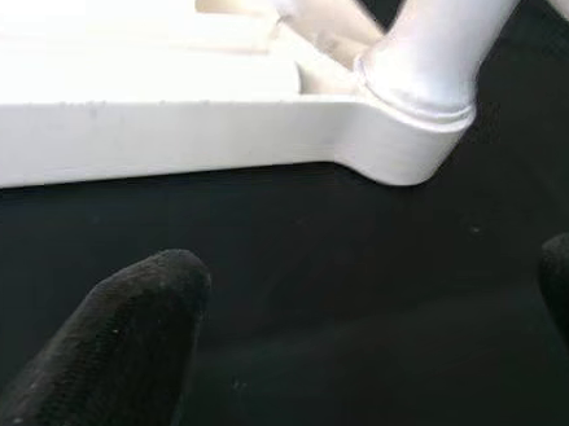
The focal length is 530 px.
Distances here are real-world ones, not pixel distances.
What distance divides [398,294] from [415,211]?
5.2cm

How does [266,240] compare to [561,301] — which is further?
[266,240]

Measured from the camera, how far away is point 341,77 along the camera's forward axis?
0.758ft

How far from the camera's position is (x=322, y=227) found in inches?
9.02

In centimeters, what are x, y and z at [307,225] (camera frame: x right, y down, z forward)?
(1.1, 0.6, 22.7)

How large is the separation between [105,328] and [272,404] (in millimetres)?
110

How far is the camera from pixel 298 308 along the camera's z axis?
199mm

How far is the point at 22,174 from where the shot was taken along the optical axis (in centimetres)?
19.3

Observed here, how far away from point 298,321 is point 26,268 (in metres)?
0.09

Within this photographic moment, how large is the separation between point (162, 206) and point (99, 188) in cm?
2.4

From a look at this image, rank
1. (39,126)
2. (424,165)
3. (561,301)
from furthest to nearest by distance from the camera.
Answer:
(424,165) → (39,126) → (561,301)

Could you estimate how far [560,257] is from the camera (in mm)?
90

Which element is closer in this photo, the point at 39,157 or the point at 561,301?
the point at 561,301

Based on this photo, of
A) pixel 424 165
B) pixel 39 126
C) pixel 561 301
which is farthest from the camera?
pixel 424 165

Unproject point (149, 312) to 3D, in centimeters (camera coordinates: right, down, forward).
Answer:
(-1.9, 1.4, 7.8)

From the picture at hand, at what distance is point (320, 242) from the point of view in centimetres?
22.3

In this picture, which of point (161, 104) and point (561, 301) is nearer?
point (561, 301)

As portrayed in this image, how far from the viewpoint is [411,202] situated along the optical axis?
25.5 centimetres

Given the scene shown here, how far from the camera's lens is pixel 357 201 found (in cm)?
24.4

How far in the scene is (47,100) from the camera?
0.573 feet

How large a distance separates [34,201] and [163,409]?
0.474 ft

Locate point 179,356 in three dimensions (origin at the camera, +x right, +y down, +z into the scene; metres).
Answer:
(-0.015, 0.022, 0.081)

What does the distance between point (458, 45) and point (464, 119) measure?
39 millimetres
